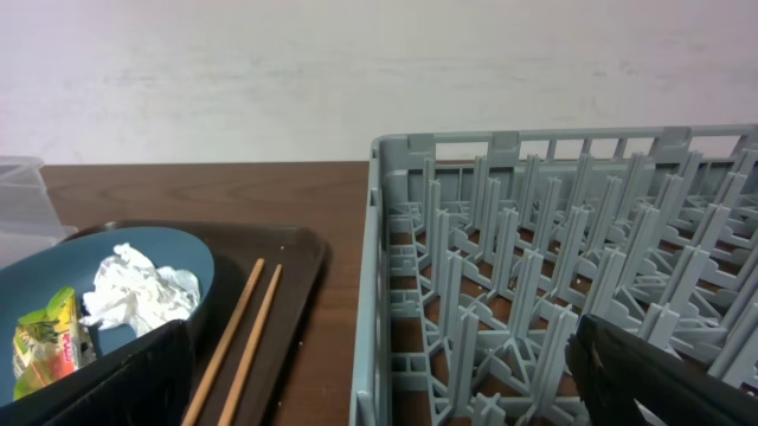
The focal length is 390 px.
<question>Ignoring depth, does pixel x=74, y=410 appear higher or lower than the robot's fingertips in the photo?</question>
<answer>lower</answer>
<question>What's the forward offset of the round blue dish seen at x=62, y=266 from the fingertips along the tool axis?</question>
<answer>around 8.8 in</answer>
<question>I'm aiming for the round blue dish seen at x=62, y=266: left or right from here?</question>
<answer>left</answer>
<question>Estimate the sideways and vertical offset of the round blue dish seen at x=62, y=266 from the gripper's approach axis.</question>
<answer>11.4 in left, then 4.7 in down</answer>
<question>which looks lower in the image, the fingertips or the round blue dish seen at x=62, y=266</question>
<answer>the fingertips</answer>
